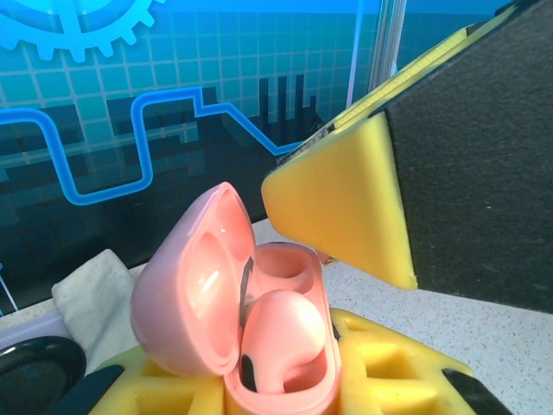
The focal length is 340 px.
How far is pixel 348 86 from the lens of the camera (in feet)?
2.461

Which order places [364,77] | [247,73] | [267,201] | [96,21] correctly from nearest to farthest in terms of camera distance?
[267,201], [96,21], [247,73], [364,77]

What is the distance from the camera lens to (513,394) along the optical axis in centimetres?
41.1

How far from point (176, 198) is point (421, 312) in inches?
17.82

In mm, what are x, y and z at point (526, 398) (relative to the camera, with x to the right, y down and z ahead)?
(305, 233, 407)

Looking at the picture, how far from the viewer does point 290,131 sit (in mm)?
705

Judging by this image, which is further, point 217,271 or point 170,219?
point 170,219

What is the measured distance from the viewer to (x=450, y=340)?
479mm

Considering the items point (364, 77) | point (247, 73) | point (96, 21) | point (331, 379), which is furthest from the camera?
point (364, 77)

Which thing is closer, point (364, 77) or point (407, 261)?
point (407, 261)

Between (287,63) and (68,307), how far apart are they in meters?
0.546

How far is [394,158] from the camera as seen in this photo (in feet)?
0.187

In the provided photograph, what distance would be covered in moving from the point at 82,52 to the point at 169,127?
0.510ft

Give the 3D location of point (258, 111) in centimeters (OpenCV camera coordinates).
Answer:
(-3.3, -18.0, 63.8)

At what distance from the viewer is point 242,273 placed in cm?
7.8

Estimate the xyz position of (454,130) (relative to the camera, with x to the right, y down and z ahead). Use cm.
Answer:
(2.9, -1.2, 5.4)

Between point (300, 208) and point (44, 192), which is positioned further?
point (44, 192)

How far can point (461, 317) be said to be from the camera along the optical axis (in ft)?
1.689

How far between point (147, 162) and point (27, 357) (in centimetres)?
31.1

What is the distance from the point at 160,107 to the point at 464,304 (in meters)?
0.578

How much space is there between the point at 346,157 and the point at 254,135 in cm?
61.0

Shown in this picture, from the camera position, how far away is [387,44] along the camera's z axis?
28.46 inches

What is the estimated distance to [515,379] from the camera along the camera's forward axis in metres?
0.428
